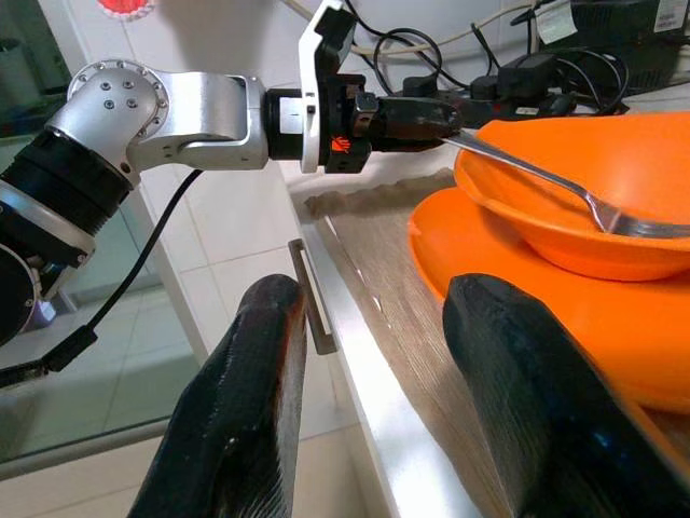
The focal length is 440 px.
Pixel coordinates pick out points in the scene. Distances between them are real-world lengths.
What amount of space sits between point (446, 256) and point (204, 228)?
0.668 meters

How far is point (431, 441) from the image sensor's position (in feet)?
0.528

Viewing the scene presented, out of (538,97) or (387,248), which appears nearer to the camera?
(387,248)

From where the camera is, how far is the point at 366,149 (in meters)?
0.296

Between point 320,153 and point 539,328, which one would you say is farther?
point 320,153

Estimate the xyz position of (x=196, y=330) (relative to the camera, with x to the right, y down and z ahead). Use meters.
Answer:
(-0.329, 0.170, 0.946)

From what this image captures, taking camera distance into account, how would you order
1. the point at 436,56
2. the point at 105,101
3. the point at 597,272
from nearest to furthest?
the point at 597,272 < the point at 105,101 < the point at 436,56

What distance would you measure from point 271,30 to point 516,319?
693mm

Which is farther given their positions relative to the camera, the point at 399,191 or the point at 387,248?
the point at 399,191

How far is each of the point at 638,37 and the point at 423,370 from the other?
1.807 ft

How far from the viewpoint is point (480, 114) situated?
0.531 meters

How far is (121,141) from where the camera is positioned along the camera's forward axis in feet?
0.866

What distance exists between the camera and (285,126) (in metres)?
0.290

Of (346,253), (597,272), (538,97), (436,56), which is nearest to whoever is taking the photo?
(597,272)

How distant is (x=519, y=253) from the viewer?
0.835 feet

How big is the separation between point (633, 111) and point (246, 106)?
1.525 feet

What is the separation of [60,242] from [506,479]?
0.265 meters

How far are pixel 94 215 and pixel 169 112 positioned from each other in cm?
7.9

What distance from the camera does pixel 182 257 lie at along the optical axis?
86.4 centimetres

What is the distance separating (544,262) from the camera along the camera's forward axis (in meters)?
0.241

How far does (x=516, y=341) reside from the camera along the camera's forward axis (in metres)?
0.069

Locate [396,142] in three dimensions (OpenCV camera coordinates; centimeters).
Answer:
(3.5, -7.7, 30.3)

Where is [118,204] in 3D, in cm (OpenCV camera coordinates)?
(-14.8, -3.2, 27.9)
